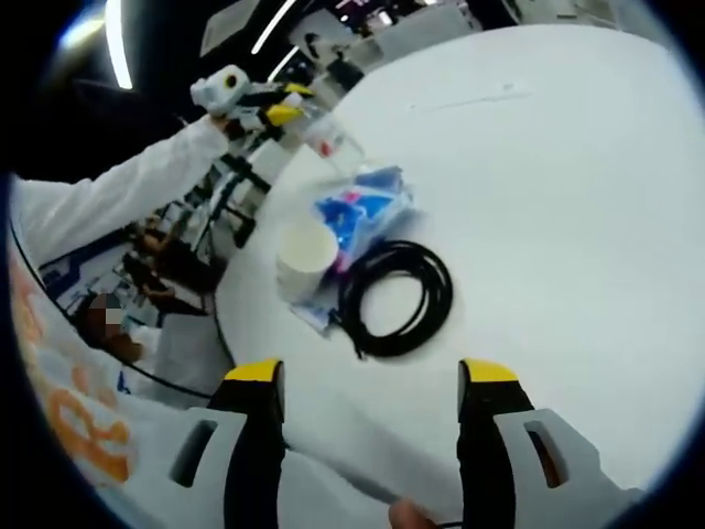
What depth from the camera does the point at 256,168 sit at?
5.929ft

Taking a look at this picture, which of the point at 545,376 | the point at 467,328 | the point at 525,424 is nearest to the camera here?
the point at 525,424

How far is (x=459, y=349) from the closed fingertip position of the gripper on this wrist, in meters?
0.070

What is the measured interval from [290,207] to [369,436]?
48.3cm

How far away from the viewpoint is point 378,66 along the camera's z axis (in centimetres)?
193.2

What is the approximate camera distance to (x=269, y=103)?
27.4cm

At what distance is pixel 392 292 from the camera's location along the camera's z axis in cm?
22.4

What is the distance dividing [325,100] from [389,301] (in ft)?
15.024

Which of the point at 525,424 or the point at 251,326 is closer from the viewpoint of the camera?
the point at 525,424

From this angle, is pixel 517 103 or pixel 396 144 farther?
pixel 396 144

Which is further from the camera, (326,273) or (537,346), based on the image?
(326,273)

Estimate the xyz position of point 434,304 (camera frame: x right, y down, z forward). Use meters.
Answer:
(0.057, 0.038, 0.181)

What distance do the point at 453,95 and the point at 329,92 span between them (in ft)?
13.502

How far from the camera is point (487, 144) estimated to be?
0.759 feet

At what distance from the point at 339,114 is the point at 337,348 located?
76.3 cm

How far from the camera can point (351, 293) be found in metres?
0.233

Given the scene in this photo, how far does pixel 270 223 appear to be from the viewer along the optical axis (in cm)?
56.3

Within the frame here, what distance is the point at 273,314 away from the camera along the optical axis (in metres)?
0.345

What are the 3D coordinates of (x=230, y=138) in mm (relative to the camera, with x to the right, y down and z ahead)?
(-240, -215, 329)

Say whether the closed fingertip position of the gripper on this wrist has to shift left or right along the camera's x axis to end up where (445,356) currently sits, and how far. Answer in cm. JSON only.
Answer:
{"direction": "right", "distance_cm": 5.1}

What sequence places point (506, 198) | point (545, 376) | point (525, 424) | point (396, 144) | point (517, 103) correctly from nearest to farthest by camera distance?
1. point (525, 424)
2. point (545, 376)
3. point (506, 198)
4. point (517, 103)
5. point (396, 144)

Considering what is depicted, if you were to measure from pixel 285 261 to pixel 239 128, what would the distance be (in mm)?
283

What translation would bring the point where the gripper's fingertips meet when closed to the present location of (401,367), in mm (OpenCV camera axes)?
(20, 37, 53)

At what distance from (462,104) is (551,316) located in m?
0.348

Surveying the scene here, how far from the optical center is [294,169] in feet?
2.195

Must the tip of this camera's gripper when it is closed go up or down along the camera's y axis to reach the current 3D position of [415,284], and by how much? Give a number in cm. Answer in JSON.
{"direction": "up", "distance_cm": 3.1}

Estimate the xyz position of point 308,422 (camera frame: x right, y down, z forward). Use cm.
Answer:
(-6.1, 18.0, 20.4)
